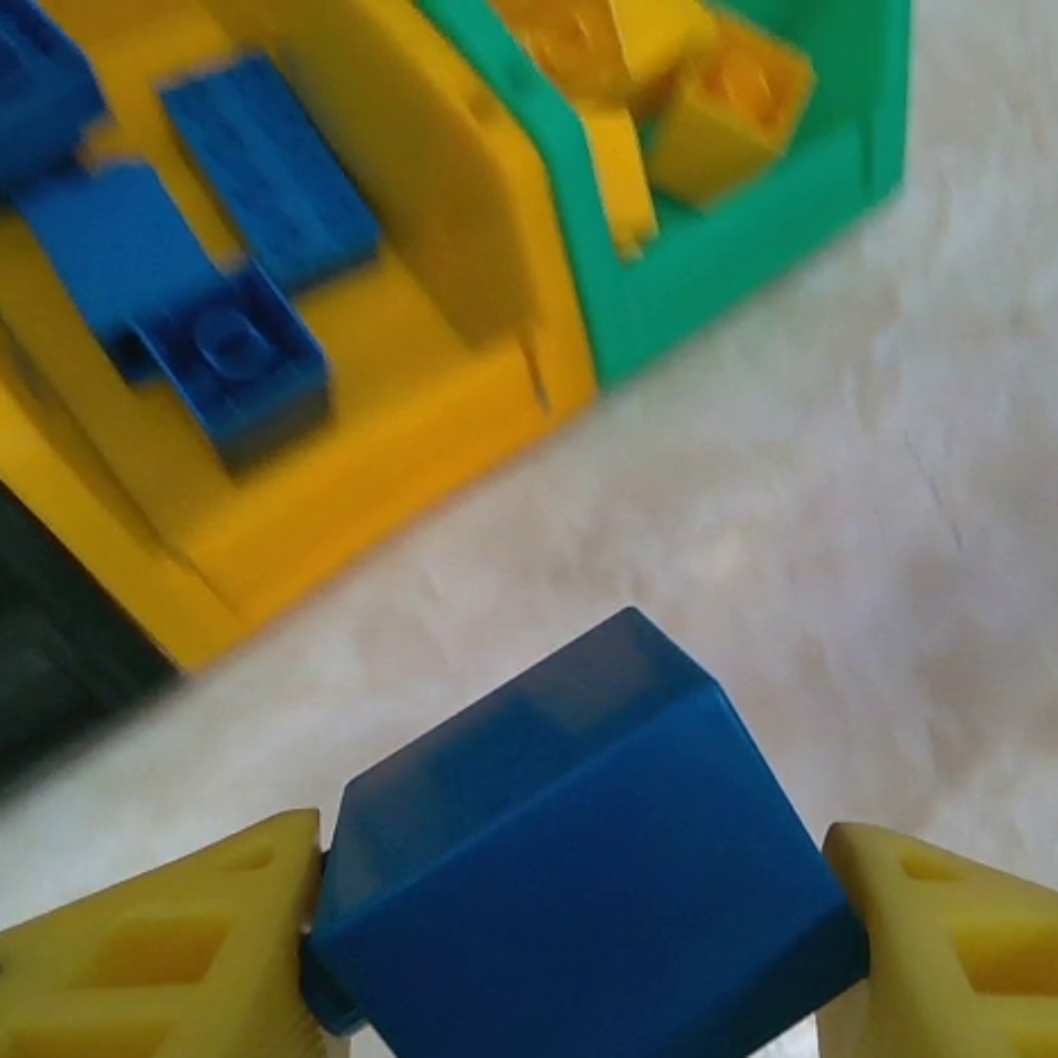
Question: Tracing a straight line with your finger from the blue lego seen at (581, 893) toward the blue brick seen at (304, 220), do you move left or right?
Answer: left

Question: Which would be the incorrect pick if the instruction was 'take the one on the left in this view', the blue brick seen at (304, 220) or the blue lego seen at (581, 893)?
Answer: the blue lego

